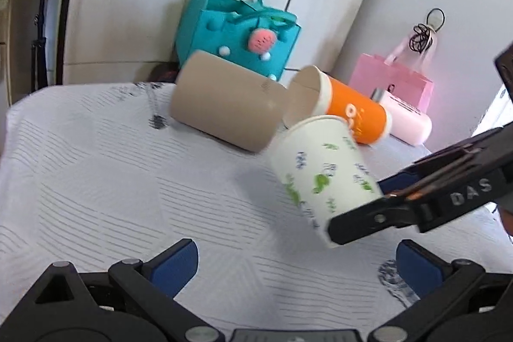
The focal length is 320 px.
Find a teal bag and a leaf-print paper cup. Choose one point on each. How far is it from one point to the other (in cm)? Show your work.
Teal bag: at (250, 35), depth ≈ 72.4 cm
Leaf-print paper cup: at (317, 160), depth ≈ 20.8 cm
Difference in the image plane ≈ 33.8 cm
Depth difference = 72.4 − 20.8 = 51.6 cm
Straight-line distance = √(difference in the image plane² + depth difference²) = √(33.8² + 51.6²) = 61.7 cm
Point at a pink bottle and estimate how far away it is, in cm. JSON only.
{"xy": [413, 126], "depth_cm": 49.4}
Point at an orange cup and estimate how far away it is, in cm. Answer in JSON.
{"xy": [315, 93], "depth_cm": 35.5}
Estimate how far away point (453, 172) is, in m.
0.147
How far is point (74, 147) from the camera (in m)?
0.228
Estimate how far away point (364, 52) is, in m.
1.199
